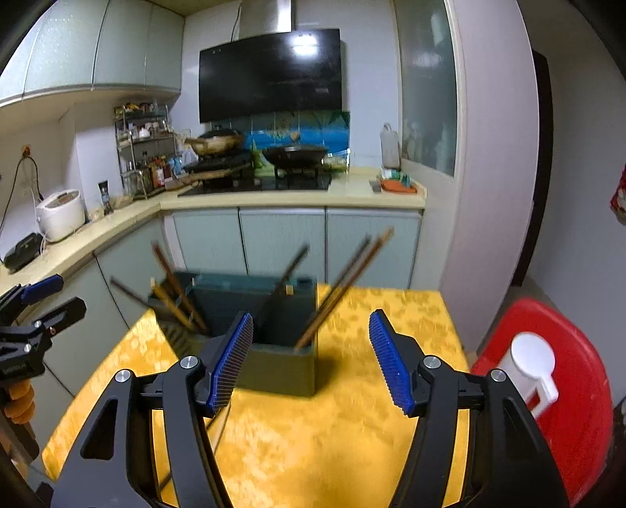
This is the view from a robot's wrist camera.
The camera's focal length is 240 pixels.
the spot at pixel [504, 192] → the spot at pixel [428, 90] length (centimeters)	49.7
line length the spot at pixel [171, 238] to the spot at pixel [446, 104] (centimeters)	130.3
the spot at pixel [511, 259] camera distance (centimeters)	61.5
